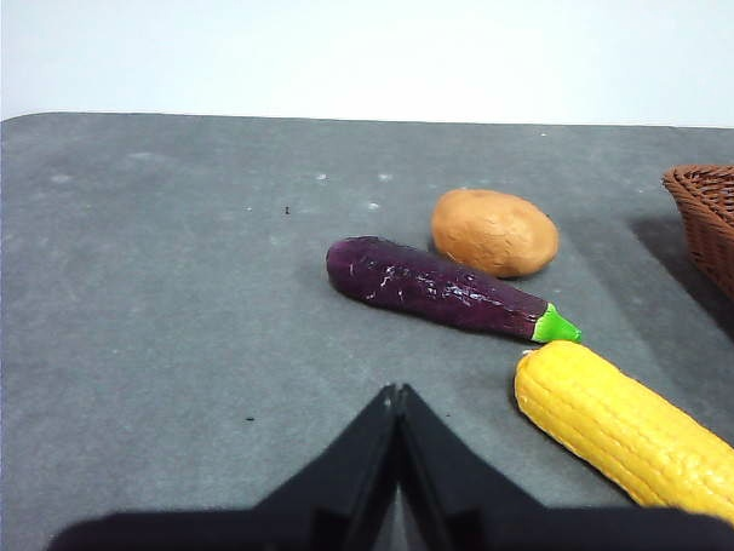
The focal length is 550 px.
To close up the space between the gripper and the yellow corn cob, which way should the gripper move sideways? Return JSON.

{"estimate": "right"}

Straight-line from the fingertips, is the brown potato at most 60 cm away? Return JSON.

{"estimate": true}

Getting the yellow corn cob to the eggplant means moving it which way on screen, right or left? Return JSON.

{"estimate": "left"}

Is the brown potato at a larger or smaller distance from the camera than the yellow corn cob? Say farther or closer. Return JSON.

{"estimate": "farther"}

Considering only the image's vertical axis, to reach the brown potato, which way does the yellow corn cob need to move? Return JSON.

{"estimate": "up"}

